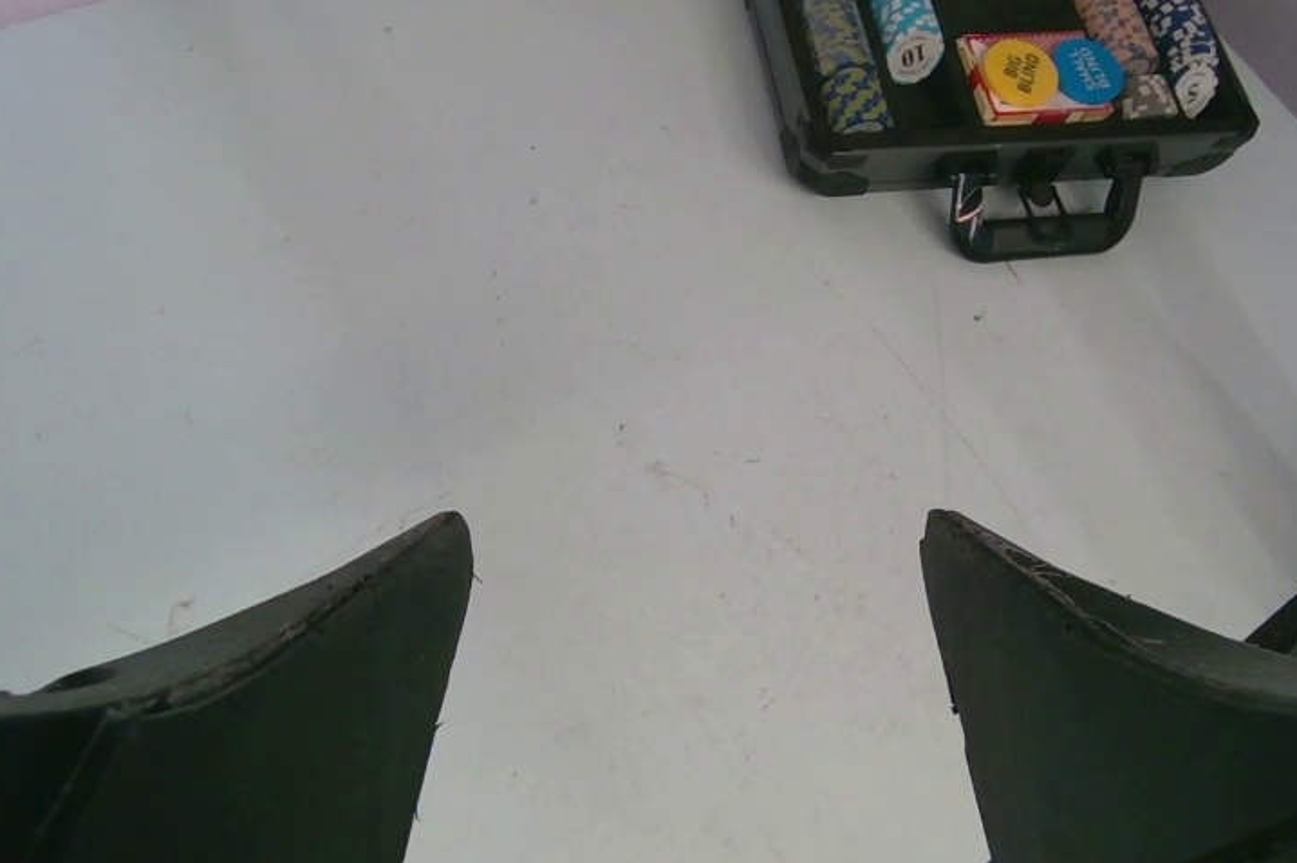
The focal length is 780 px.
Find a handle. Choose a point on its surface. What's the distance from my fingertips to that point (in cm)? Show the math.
Where the fingertips would meet: at (694, 528), depth ≈ 14.9 cm
Handle: at (1032, 235), depth ≈ 51.0 cm
Ahead = object depth - fingertip depth = 51.0 - 14.9 = 36.1 cm
Right of the fingertips ≈ 21.9 cm
Down from the fingertips ≈ -15.0 cm
Distance = √(ahead² + right² + down²) = √(36.1² + 21.9² + (-15.0)²) = 44.8 cm
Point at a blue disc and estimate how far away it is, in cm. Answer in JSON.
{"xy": [1084, 62], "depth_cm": 50.7}
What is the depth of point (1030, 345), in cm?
50.6
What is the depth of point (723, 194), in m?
0.508
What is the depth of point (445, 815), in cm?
36.6
